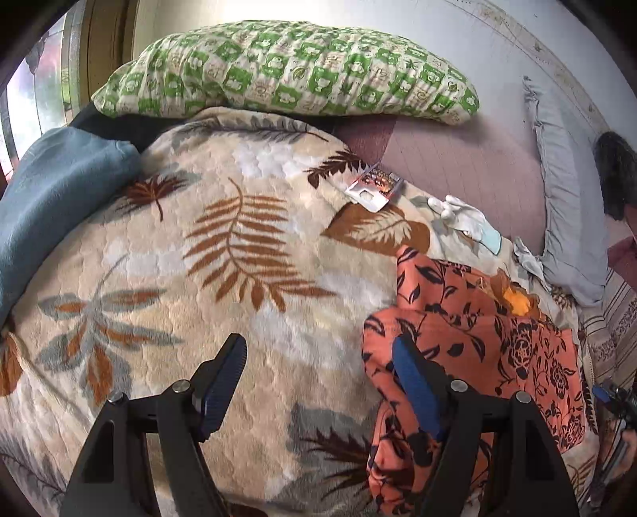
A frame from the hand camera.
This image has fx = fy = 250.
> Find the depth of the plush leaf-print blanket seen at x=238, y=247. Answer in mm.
237
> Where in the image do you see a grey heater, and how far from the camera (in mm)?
Not in frame.
